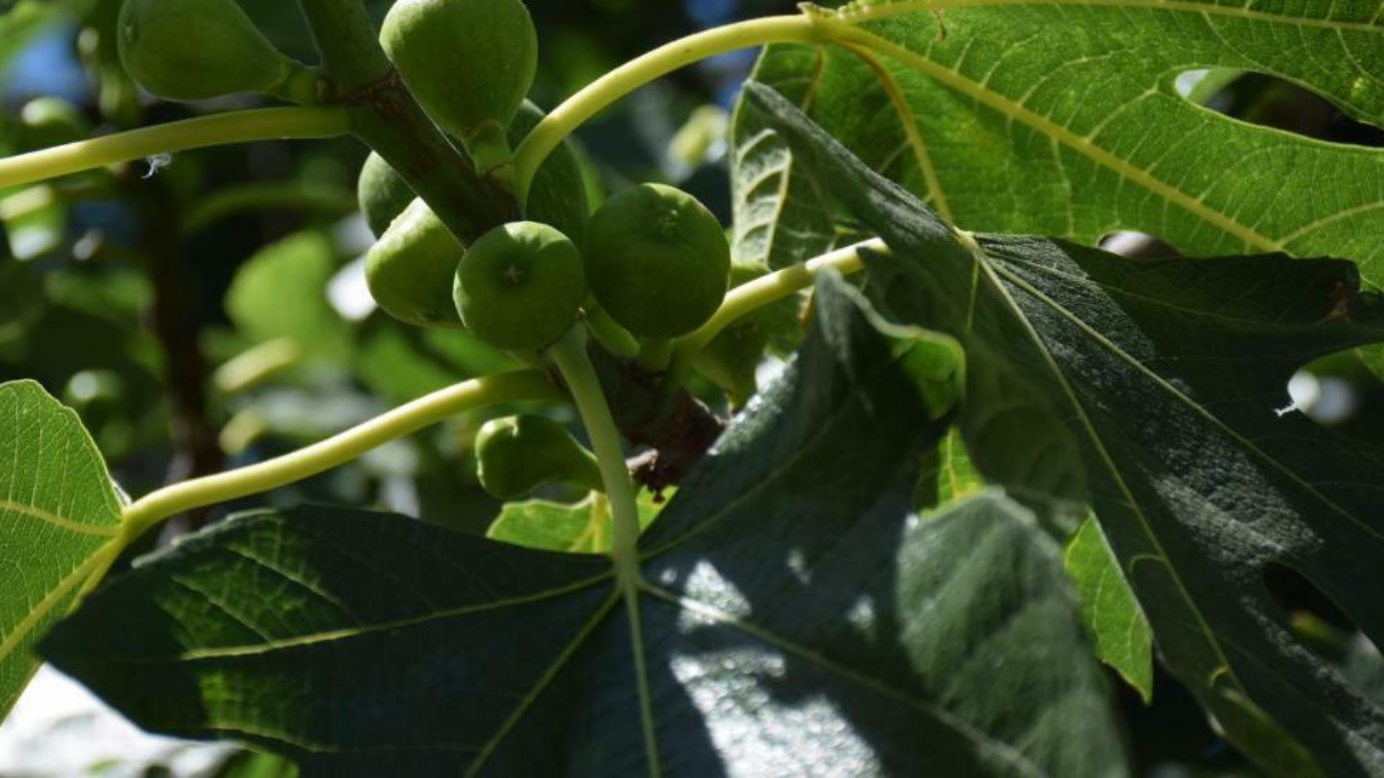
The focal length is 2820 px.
From the viewpoint of this photo, the light green stem at (x=87, y=156) is 49 cm away.
The large green leaf at (x=696, y=655) is at a depth of 44 cm.
The picture puts the green fig fruit at (x=194, y=40) at a depth of 48 cm.
The picture puts the spot at (x=1159, y=504) at a depth of 47 cm.
The distance from the camera to the spot at (x=1340, y=540) is 48 cm.
Measured from the camera, the farther of the spot at (x=200, y=563) and the spot at (x=1060, y=210) is the spot at (x=1060, y=210).
